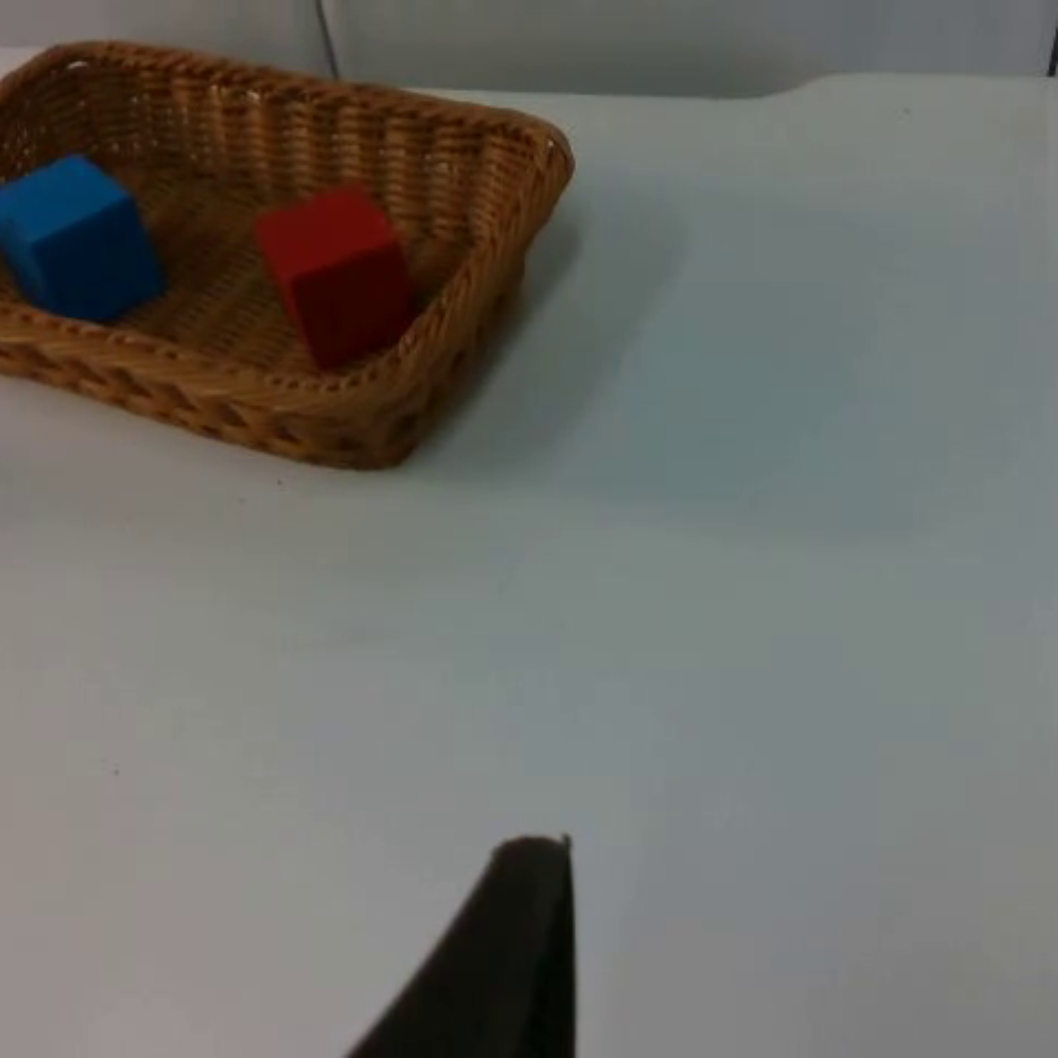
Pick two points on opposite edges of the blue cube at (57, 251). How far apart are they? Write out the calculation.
True size ≈ 6.2 cm
Edges: (13, 274), (137, 212)
Apparent size = √((137 − 13)² + (274 − 212)²) = 139 px
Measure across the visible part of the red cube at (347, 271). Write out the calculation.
True size ≈ 5.1 cm
Edges: (282, 299), (399, 249)
Apparent size = √((399 − 282)² + (299 − 249)²) = 127 px
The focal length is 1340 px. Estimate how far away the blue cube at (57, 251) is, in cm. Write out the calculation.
Depth = focal length × true size ÷ apparent size = 1340 × 6.2 ÷ 139 = 59.8 cm
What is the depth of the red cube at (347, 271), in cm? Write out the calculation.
Depth = focal length × true size ÷ apparent size = 1340 × 5.1 ÷ 127 = 53.8 cm
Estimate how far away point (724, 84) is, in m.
0.741
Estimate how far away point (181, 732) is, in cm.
47.1
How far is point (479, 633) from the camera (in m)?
0.492
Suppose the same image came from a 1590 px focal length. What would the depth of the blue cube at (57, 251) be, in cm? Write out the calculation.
Depth = focal length × true size ÷ apparent size = 1590 × 6.2 ÷ 139 = 70.9 cm
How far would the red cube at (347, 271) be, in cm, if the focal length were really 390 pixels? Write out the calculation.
Depth = focal length × true size ÷ apparent size = 390 × 5.1 ÷ 127 = 15.7 cm
